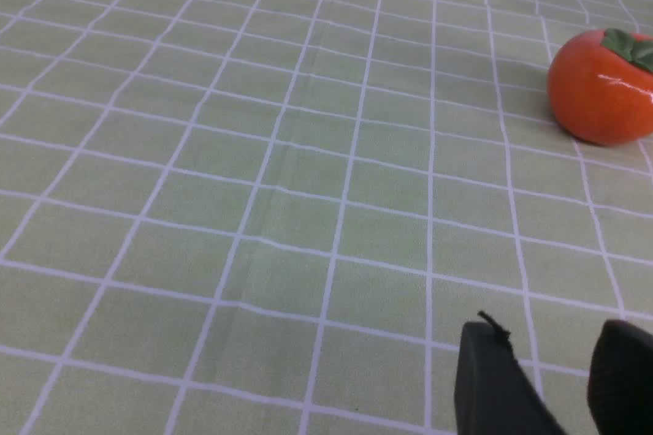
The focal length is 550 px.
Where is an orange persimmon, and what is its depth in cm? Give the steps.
Pixel: (617, 86)
Edge pixels: (603, 146), (630, 33)
Span in the image = sqrt((630 - 603)^2 + (146 - 33)^2) = 116 px
Real span: about 7.4 cm
Depth = focal length * real span / span in the image = 550 * 7.4 / 116 = 35.1 cm
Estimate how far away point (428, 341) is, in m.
0.233
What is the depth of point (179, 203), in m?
0.266
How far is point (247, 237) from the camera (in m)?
0.257
